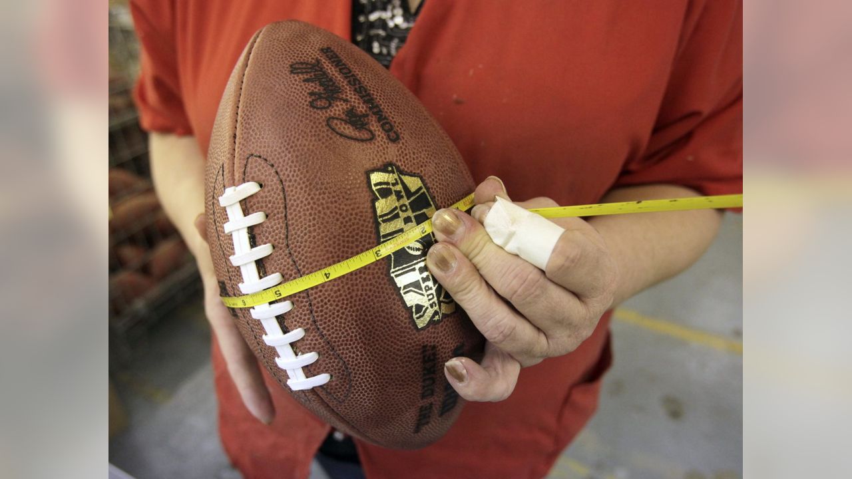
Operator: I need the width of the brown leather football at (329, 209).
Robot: ~6.1 inches.
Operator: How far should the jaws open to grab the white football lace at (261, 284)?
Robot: ~0.9 inches.
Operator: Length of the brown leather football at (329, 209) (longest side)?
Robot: ~9.9 inches.
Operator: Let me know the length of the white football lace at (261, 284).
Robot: ~4.8 inches.
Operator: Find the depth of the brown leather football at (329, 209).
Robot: ~13.1 inches.
